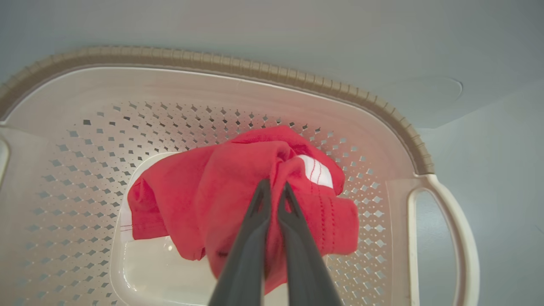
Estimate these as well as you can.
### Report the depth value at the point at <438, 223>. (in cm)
33.7

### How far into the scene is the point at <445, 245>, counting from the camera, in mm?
331

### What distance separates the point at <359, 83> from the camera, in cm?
25.4

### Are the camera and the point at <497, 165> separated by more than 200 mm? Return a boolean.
True

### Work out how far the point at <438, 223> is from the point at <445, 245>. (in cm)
3.7

